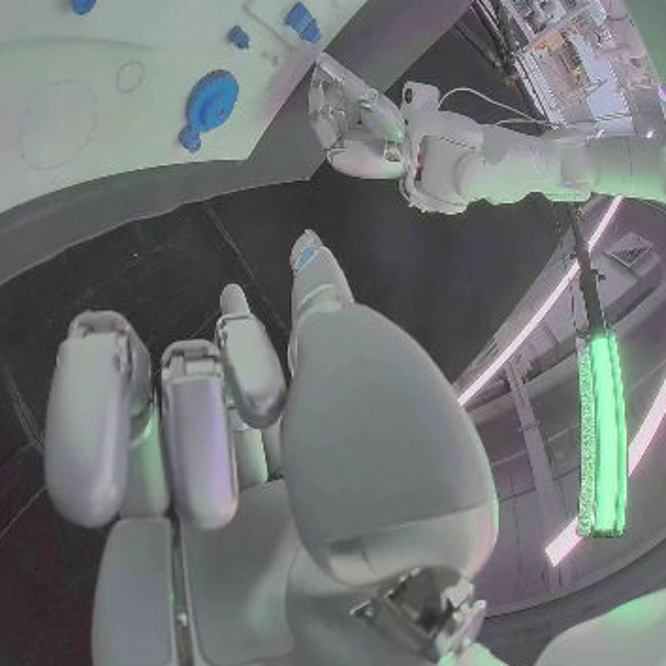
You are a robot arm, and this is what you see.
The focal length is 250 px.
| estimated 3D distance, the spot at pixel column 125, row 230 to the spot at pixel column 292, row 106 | 23.6 inches |
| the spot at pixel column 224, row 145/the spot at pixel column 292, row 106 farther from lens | The spot at pixel column 292, row 106 |
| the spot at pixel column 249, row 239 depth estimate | 34.7 inches |
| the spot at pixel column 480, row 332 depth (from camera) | 40.0 inches |
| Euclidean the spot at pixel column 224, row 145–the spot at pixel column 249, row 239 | 23.9 inches |
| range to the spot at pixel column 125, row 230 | 22.5 inches |
